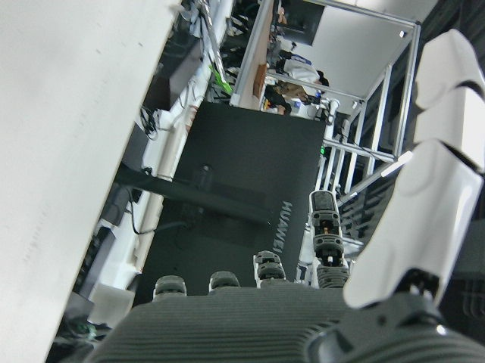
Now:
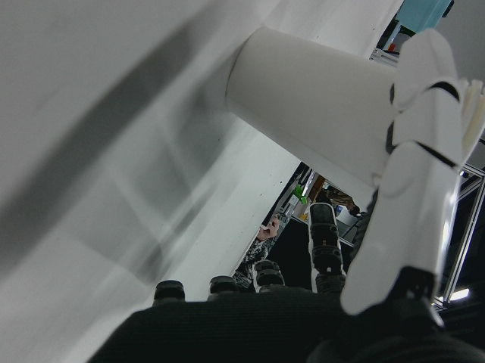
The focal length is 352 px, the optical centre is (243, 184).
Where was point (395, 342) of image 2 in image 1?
on the gripper
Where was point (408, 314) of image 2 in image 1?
on the gripper
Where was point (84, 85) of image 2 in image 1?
out of view
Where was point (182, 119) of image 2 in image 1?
out of view
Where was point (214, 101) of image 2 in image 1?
out of view
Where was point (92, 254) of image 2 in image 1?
out of view
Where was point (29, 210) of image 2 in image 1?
out of view
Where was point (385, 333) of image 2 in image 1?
on the gripper
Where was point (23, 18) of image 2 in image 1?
out of view
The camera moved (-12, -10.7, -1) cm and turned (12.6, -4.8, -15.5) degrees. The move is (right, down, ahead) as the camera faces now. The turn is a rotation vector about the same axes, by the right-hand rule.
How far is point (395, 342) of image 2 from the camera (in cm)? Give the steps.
In image 1: it moves with the camera, so can't triangulate
Depth ≈ 7.3 cm
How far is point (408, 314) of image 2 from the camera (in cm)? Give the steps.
In image 1: it moves with the camera, so can't triangulate
Depth ≈ 7.5 cm
